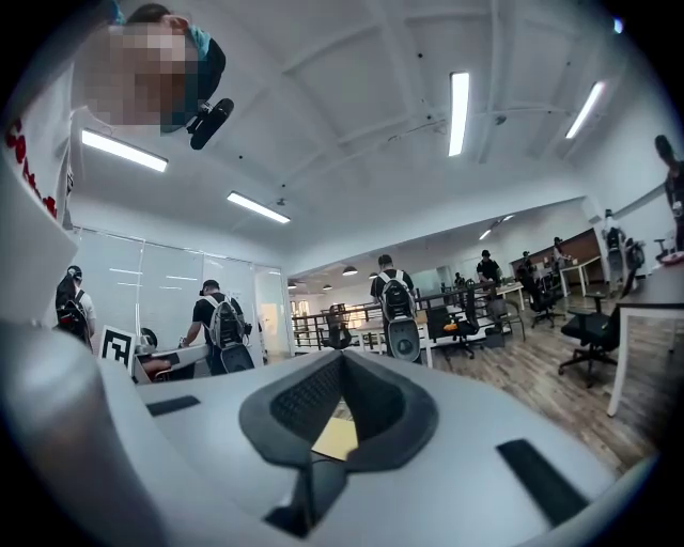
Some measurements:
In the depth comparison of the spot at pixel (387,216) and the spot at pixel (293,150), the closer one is the spot at pixel (293,150).
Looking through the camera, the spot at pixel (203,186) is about 226 centimeters away.
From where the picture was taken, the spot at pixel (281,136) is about 197 centimeters away.
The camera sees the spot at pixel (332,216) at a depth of 378 centimeters.
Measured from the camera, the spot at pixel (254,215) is 345 centimeters away.
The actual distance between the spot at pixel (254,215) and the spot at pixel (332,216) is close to 188 centimeters.
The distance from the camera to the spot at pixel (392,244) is 308 centimeters.
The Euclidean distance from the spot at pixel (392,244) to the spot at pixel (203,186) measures 384 centimeters.
